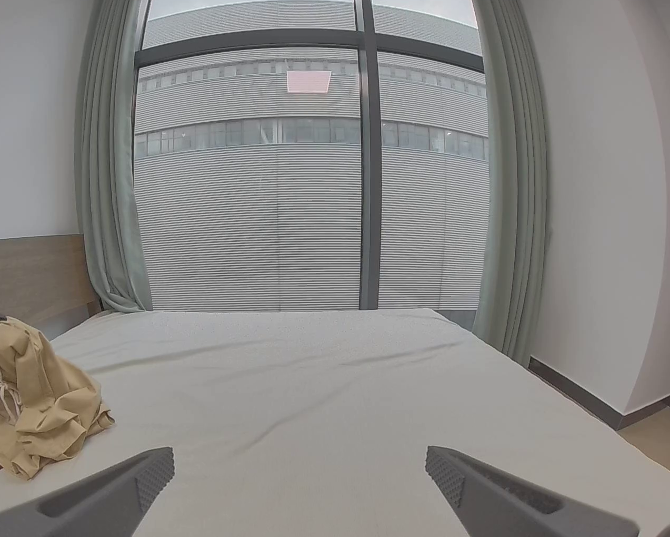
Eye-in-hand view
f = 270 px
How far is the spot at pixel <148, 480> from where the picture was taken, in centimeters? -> 6cm
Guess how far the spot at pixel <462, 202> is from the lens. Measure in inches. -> 62in
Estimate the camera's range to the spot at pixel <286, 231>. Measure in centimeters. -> 155cm
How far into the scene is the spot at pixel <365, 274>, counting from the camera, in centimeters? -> 156cm
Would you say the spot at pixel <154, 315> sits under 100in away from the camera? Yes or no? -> Yes
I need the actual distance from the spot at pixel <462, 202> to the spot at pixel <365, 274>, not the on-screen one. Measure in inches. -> 29in
